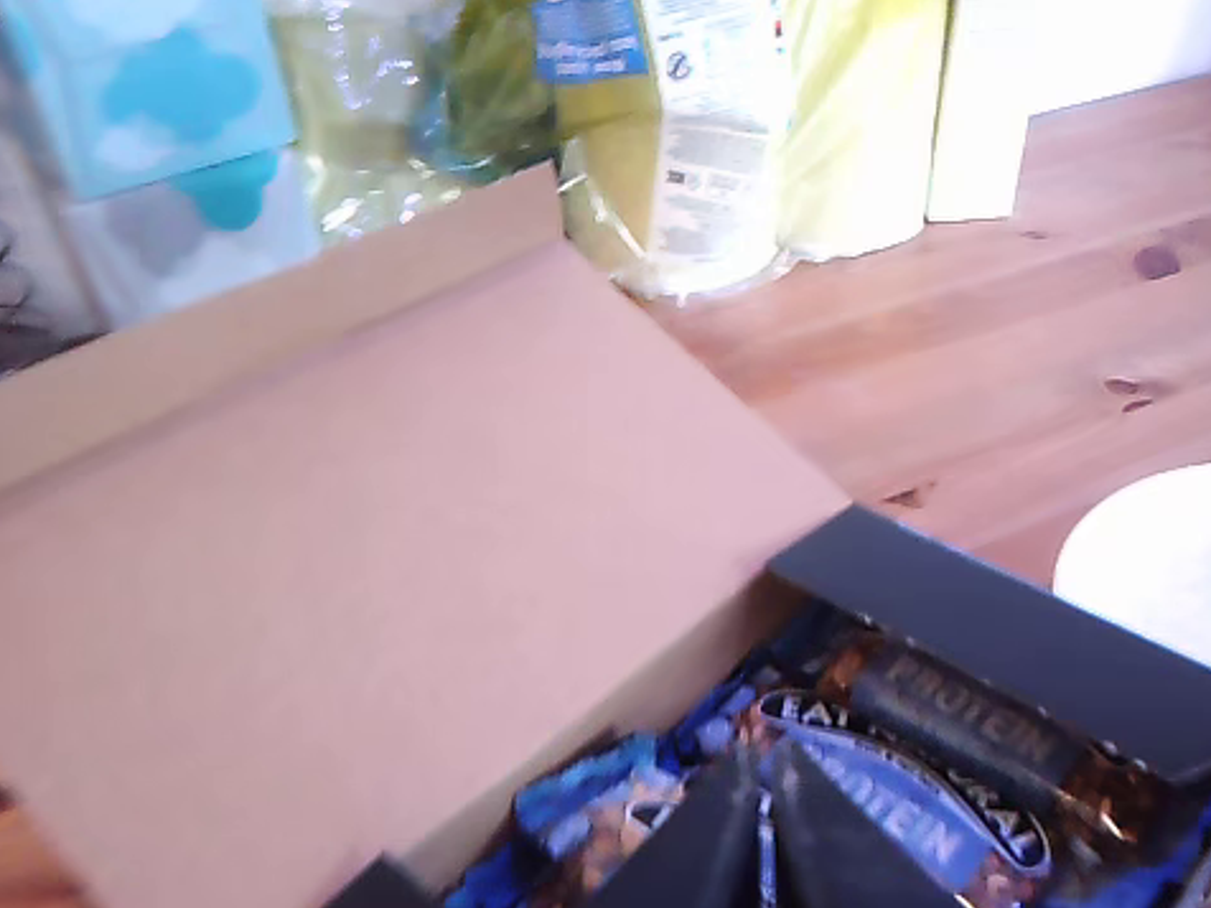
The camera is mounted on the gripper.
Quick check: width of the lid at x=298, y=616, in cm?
14.7 centimeters
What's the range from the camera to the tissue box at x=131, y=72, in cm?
45.9 centimeters
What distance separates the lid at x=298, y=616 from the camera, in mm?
290 millimeters
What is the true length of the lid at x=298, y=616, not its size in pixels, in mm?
220 millimeters
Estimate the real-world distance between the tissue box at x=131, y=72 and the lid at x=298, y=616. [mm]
295 millimeters
